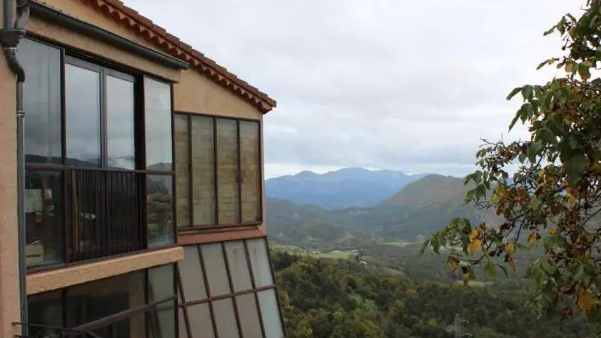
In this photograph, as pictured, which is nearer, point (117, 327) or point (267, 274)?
point (117, 327)

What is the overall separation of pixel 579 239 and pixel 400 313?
211 feet

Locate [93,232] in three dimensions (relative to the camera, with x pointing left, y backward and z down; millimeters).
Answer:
(2632, -7156, 808)

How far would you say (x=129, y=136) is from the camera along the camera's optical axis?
8.26 meters

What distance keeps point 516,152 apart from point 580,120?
130 centimetres

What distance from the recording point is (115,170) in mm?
7730

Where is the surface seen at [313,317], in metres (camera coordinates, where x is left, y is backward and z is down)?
(-1.30, -56.38, 14.91)

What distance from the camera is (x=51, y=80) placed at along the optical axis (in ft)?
21.6

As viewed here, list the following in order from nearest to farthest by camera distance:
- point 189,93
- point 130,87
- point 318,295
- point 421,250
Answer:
point 421,250 < point 130,87 < point 189,93 < point 318,295

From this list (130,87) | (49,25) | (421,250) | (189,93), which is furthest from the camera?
(189,93)

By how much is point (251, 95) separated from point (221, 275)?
14.1ft

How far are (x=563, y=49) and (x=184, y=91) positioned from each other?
8202 mm

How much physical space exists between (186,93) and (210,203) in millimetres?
2557

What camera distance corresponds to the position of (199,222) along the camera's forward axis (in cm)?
1259

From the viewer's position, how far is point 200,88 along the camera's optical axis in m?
12.6

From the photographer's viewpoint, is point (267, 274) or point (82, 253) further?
point (267, 274)

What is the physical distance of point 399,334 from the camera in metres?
60.5

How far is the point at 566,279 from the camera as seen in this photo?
4770mm

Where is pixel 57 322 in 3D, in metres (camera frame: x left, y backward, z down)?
(2.85, -6.58, 1.80)

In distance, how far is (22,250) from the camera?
19.2 ft

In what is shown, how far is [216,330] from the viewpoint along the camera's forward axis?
1224 centimetres

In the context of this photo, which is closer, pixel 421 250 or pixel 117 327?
pixel 421 250

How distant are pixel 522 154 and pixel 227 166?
8.41 metres
